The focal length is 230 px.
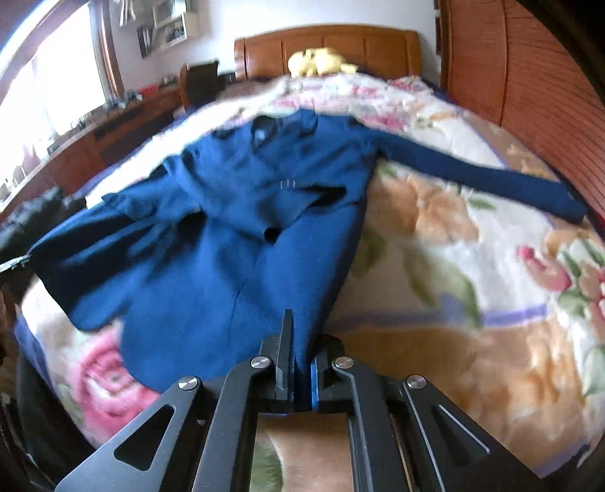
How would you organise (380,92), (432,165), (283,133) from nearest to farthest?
(432,165), (283,133), (380,92)

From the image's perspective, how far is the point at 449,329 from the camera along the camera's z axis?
0.476 feet

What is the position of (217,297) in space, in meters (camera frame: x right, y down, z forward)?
(-0.069, 0.032, 0.175)

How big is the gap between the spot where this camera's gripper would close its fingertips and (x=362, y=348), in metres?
0.052

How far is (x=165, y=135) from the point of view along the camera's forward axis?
0.755m

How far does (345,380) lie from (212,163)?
1.300 ft

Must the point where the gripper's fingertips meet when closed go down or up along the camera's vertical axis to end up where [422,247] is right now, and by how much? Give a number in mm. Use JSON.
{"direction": "up", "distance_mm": 47}

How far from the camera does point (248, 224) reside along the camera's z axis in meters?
0.227

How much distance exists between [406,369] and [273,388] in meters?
0.105

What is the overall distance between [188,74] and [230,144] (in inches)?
42.66

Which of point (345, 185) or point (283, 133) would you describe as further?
point (283, 133)

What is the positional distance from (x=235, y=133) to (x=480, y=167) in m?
0.498

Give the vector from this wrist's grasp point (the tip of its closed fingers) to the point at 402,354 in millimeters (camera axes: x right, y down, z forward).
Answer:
(67, 31, 12)

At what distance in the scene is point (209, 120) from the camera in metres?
0.769

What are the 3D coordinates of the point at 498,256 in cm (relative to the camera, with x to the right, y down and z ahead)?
(20.6, -0.1, 18.5)

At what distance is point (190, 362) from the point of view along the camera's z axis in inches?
5.33

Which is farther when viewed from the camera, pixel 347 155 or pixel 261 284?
pixel 347 155

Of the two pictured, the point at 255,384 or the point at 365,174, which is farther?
the point at 365,174

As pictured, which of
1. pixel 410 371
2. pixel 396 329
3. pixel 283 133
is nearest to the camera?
pixel 410 371

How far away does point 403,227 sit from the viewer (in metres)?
0.236

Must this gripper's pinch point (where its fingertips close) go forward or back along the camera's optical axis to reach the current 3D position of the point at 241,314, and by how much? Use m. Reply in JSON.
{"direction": "forward", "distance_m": 0.030}

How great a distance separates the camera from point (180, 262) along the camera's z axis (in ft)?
0.707

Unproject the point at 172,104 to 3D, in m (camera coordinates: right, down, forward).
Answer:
(-1.037, -1.199, 1.321)

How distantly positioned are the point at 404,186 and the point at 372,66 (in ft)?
5.238

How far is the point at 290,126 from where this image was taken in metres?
0.448

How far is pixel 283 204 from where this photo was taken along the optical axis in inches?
9.70

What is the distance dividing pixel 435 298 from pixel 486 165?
1.108ft
